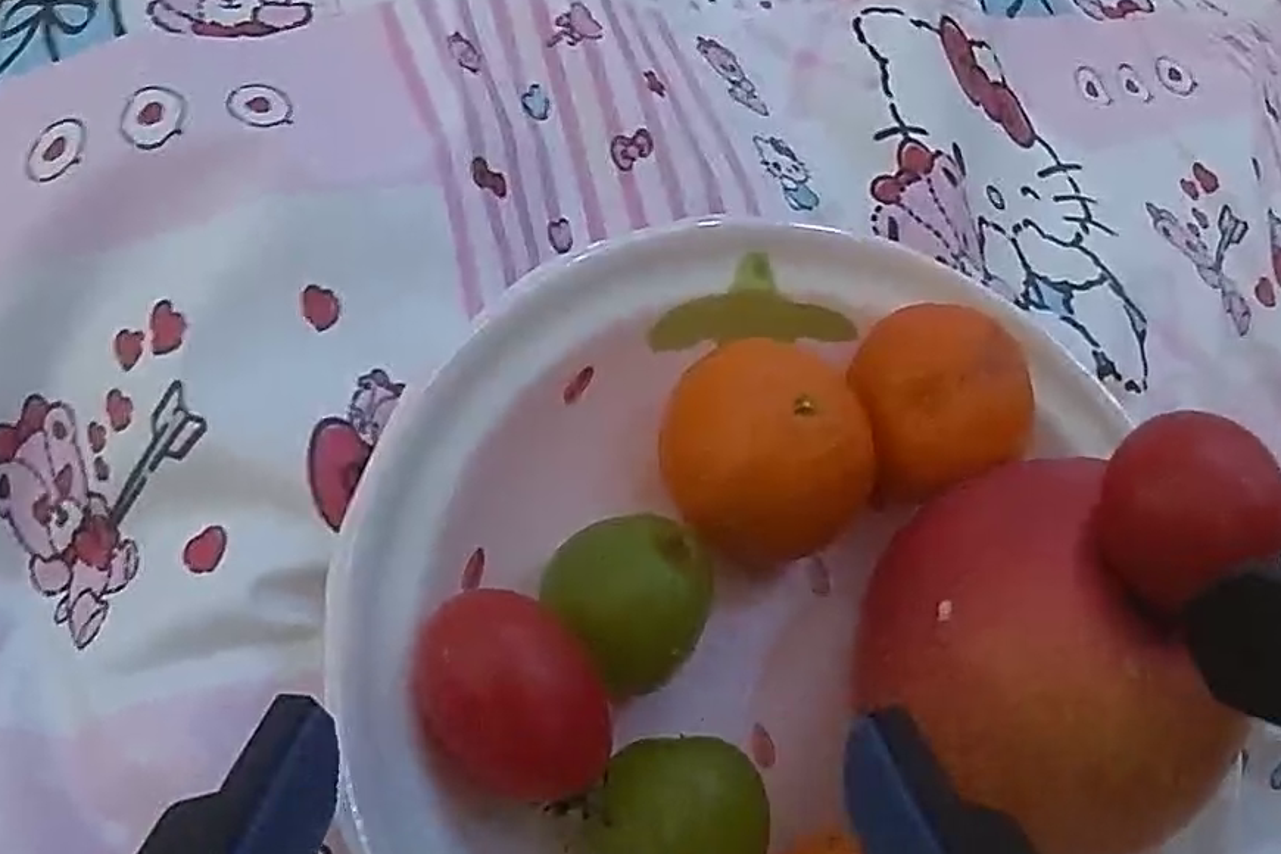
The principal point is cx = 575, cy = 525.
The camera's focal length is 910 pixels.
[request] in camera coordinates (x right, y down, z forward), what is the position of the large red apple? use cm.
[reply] [6.9, 2.7, 12.5]
